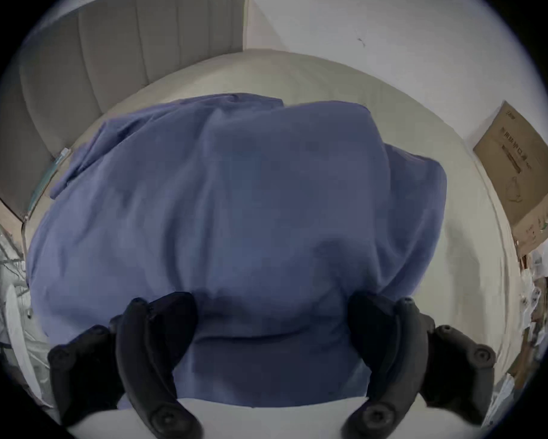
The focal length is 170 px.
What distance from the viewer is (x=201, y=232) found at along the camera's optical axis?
0.095 metres

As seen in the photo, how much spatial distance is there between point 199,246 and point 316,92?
0.924ft

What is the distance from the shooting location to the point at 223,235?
0.306 feet

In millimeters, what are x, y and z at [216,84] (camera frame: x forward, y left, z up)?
(224, 98, 232)

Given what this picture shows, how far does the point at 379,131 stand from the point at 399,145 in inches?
1.32

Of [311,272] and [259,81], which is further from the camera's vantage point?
[259,81]

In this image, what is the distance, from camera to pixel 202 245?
3.69 inches

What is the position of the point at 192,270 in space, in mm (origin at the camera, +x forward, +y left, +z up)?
(92, 49, -30)

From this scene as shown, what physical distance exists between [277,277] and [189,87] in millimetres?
341

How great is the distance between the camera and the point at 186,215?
0.315 ft

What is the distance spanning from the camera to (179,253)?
93 mm

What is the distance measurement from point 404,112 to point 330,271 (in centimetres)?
42.1

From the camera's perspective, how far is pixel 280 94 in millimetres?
206

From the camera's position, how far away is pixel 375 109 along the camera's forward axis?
228mm

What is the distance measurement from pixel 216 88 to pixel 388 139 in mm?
268

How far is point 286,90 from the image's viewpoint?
21.7 cm

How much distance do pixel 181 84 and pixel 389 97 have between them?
0.502 m

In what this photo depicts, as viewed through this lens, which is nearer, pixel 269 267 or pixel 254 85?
pixel 269 267

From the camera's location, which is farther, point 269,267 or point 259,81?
point 259,81

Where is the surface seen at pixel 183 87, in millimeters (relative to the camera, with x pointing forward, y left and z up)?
(227, 168, 248)

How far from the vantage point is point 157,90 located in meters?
0.236
